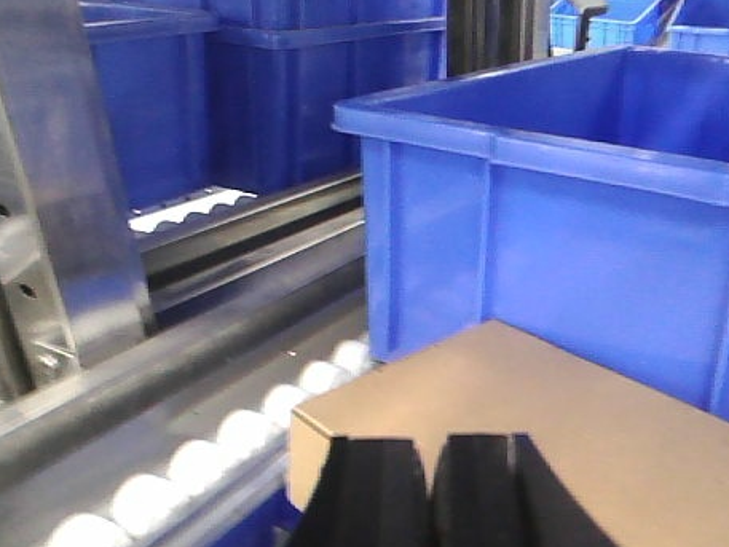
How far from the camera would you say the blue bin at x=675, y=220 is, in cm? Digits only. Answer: 37.4
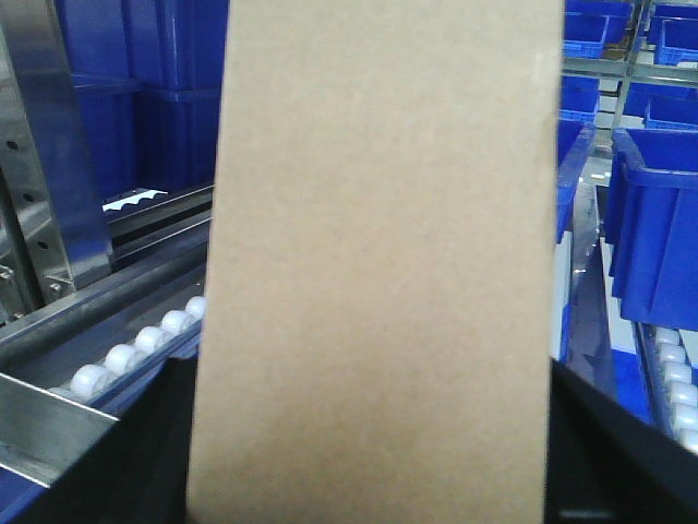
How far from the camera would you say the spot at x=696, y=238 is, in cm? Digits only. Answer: 53.6
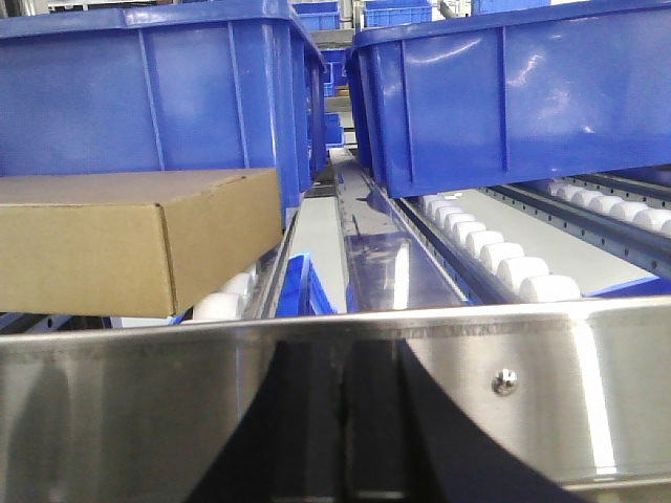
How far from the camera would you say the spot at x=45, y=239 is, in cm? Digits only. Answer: 25.4
